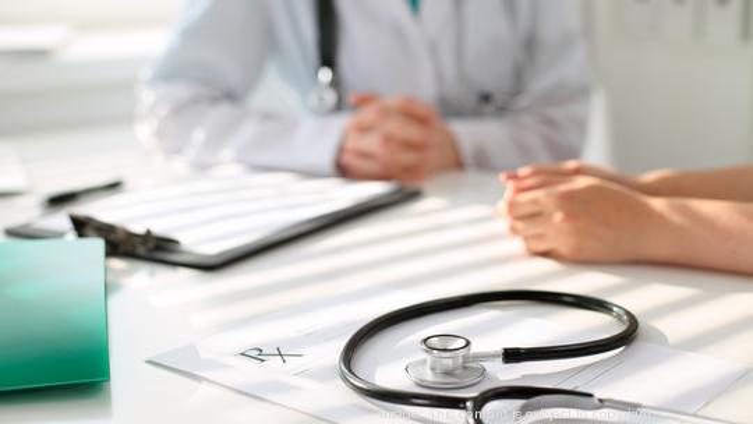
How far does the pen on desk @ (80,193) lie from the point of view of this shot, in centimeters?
Somewhere near 161.5 cm.
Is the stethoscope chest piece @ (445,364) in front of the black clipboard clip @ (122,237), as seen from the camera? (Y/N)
Y.
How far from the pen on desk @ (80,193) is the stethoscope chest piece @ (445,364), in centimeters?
I get 62.4 cm.
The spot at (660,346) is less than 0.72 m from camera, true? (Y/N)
N.
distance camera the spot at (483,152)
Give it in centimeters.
Looks like 181.1 cm.
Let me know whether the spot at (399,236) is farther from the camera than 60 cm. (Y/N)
Y.
